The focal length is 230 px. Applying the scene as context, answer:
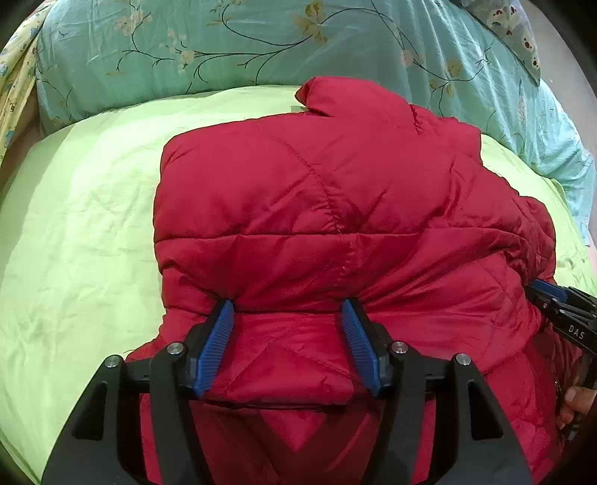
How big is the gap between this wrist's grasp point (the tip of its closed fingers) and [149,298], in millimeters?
101

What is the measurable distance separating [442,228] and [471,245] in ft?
0.077

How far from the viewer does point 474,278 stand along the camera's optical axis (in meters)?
0.103

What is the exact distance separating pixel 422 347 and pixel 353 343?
0.042 meters

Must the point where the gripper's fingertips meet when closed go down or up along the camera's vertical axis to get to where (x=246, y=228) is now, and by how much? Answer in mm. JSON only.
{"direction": "up", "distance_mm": 42}

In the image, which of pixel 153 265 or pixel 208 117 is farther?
pixel 208 117

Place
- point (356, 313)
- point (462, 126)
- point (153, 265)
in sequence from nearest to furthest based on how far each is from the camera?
1. point (356, 313)
2. point (153, 265)
3. point (462, 126)

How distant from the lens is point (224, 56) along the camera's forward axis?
0.232 metres

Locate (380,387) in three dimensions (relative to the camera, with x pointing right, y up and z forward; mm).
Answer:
(30, -47, 60)

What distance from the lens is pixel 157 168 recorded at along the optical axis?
0.640 ft

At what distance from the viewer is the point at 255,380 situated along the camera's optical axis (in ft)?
0.290

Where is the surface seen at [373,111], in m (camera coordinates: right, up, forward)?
(0.086, 0.134, 0.193)

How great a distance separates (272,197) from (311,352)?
0.074 metres

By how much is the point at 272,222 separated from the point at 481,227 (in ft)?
0.407

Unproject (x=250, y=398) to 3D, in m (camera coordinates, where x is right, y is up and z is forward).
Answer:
(-0.016, -0.068, 0.084)

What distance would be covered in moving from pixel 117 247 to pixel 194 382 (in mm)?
155

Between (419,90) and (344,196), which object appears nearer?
(344,196)

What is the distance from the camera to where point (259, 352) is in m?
0.101

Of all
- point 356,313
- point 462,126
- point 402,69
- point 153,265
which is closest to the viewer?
point 356,313

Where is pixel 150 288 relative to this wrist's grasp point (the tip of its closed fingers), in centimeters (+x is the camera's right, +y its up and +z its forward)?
(-10.1, 0.2, 1.5)

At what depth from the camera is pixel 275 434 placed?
0.082 metres

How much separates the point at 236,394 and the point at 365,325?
6.4cm

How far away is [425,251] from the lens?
10.4 cm

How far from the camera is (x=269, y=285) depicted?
0.354ft

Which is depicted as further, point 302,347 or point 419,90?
point 419,90

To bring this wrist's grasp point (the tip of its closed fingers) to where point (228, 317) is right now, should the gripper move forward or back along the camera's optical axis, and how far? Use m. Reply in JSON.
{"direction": "back", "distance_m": 0.025}

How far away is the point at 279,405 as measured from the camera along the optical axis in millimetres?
87
